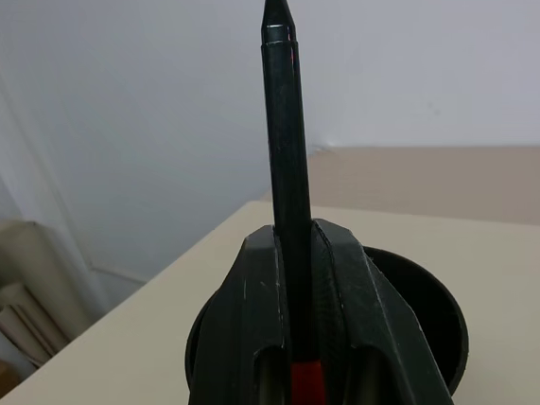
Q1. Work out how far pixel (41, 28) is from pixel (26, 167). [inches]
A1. About 17 in.

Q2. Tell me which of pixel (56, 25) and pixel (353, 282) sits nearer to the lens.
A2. Pixel (353, 282).

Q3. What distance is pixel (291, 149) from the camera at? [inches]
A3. About 4 in.

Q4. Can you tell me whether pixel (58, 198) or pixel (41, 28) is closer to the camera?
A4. Pixel (41, 28).

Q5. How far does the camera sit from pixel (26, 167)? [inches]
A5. About 42 in.

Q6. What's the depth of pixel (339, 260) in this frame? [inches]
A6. About 3 in.

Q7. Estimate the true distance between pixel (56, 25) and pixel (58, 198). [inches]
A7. About 21 in.

